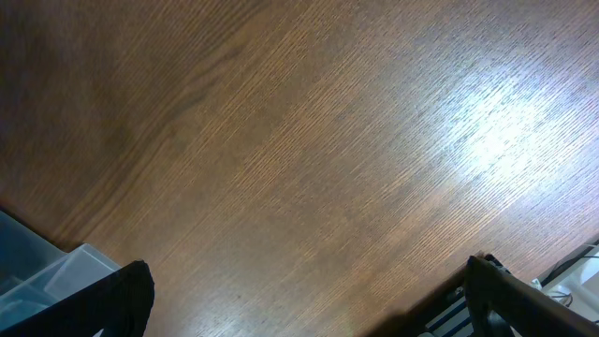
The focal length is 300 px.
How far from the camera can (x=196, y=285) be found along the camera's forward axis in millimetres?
332

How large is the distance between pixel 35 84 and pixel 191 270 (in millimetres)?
227

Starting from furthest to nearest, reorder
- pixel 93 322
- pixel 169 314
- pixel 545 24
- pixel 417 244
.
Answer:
pixel 169 314 > pixel 417 244 > pixel 545 24 > pixel 93 322

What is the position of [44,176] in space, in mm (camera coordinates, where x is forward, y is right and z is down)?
(295, -248, 9)

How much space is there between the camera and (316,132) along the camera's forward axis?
278 millimetres

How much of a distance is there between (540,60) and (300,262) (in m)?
0.287

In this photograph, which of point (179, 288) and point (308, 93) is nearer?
point (308, 93)

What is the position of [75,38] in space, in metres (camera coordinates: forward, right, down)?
(0.256, -0.189, -0.109)

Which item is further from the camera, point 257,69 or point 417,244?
point 417,244

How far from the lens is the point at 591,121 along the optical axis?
0.272 m

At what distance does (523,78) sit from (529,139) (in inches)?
2.27

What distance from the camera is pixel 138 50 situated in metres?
0.258

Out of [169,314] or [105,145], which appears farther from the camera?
[169,314]

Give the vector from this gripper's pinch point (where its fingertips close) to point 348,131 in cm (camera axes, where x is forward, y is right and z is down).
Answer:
(18.3, 4.7, -6.7)

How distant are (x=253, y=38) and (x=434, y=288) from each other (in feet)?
1.030

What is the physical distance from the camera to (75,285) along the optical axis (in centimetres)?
32.9

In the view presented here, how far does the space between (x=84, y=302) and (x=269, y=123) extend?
8.71 inches

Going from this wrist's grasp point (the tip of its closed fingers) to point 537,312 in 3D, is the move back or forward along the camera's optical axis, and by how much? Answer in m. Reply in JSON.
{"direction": "back", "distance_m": 0.029}

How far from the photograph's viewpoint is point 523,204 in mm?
298

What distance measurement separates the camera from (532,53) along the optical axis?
0.255 metres

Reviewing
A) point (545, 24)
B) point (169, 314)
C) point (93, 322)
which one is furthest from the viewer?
point (169, 314)

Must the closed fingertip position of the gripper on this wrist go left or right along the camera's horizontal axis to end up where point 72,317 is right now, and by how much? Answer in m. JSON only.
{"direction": "left", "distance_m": 0.047}

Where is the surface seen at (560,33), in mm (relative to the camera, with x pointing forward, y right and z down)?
(250, 219, -112)

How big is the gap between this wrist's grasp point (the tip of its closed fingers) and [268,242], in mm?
226

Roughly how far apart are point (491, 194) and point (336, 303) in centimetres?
19.8

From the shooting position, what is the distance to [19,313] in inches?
13.36

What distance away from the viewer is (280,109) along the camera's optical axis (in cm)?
27.2
